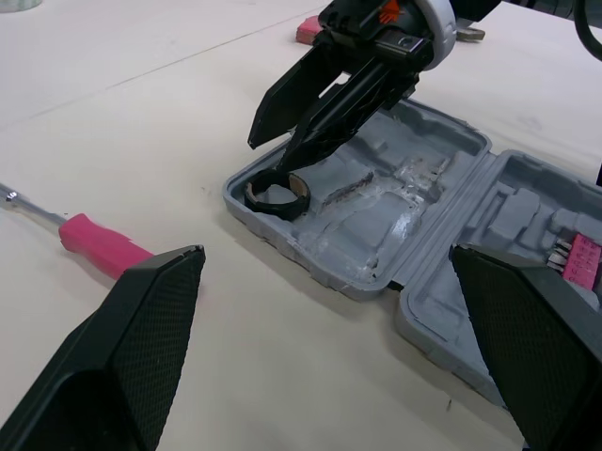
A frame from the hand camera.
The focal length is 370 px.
distance camera to pixel (x=411, y=45) = 17.6 cm
distance from camera to pixel (x=179, y=319) = 8.5 cm
lens-to-pixel (x=470, y=155) distance = 29.2 cm
distance from camera to pixel (x=250, y=229) = 23.5 cm
nearer to lens (pixel (x=441, y=392) / pixel (x=355, y=249)) = Pixel (x=441, y=392)
pixel (x=465, y=137) z-depth = 30.9 cm
distance from pixel (x=179, y=319) to pixel (x=470, y=155) = 27.5 cm
